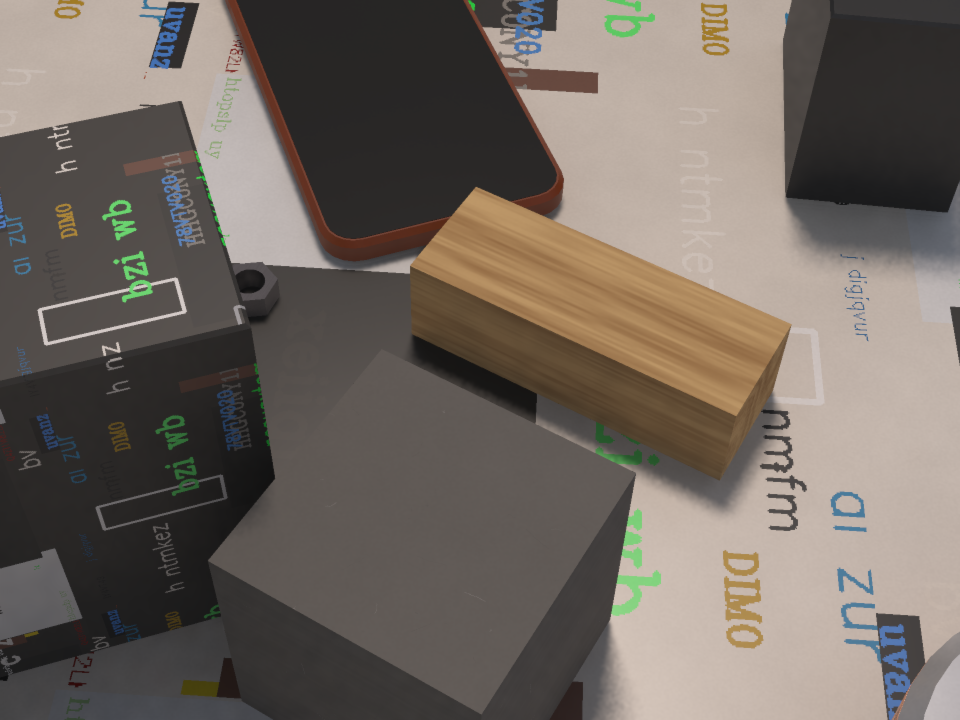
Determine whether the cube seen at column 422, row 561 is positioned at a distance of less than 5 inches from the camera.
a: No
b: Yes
a
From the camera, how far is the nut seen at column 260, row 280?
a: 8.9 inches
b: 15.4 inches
b
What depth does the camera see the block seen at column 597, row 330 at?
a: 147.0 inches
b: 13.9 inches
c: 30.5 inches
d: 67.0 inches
b
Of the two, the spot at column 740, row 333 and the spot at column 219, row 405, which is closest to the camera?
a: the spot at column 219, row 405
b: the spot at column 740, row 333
a
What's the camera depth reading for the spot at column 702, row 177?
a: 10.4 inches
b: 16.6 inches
b
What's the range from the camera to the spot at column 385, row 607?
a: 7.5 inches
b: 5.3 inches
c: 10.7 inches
c
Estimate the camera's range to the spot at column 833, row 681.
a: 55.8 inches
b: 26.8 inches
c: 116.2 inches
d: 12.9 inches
d
